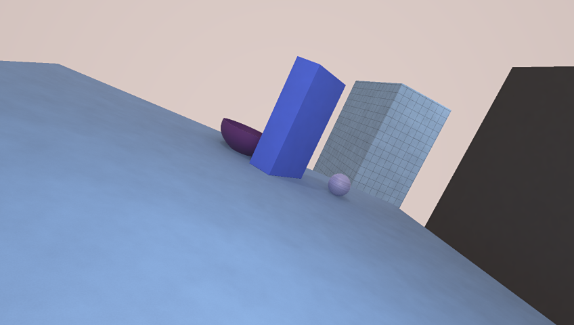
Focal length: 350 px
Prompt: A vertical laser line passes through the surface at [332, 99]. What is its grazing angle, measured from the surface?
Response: 0 degrees

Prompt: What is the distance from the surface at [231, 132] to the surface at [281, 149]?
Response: 14cm

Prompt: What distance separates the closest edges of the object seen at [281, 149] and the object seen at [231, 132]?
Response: 1cm

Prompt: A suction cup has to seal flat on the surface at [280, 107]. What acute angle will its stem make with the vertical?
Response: 90 degrees

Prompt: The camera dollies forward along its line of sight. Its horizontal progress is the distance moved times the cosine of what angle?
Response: 8 degrees

